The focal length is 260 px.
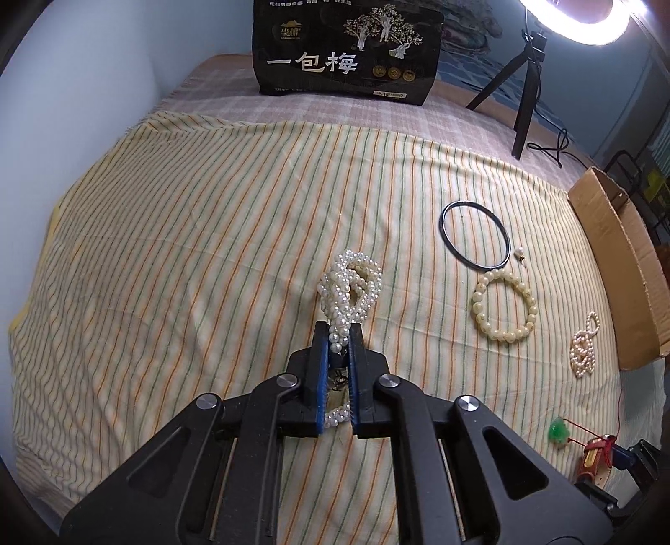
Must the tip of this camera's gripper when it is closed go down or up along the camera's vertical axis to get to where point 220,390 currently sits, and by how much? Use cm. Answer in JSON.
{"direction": "down", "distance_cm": 3.4}

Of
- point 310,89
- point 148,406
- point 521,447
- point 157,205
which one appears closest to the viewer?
point 521,447

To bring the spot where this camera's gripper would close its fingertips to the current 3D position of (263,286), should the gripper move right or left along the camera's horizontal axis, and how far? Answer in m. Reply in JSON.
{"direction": "left", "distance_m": 0.043}

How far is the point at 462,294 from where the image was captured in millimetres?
161

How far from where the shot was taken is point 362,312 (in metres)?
0.132

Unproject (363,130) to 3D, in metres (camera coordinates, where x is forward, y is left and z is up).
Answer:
(0.238, -0.028, 0.138)

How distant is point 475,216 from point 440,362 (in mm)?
131

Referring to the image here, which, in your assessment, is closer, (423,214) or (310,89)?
(423,214)

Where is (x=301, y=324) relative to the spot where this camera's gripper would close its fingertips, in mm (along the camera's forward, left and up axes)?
(13, 19, 1)

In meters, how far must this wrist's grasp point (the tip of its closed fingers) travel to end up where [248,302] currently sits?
0.055

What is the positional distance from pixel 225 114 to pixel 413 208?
23.8 cm

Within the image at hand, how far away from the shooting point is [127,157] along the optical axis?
0.198 meters

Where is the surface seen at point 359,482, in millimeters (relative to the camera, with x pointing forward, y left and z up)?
(102, -13, -117)

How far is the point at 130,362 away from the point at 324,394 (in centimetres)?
13.7

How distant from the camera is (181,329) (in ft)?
0.435

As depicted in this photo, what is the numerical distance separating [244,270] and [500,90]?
0.828 m

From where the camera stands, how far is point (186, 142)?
0.212 metres

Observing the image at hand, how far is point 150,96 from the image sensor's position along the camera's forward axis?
24.8 centimetres

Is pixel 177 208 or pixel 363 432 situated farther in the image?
pixel 177 208

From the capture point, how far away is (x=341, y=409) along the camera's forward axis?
11.9cm

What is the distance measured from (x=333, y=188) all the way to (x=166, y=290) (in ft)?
0.469

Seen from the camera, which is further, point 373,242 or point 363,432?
point 373,242

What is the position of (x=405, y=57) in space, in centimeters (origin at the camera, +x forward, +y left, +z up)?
(24.0, -8.9, 26.3)

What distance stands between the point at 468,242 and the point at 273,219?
0.149 m

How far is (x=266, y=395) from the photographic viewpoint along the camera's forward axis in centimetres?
6.9

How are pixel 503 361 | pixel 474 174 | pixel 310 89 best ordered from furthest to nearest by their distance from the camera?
1. pixel 310 89
2. pixel 474 174
3. pixel 503 361

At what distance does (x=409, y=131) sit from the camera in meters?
0.253
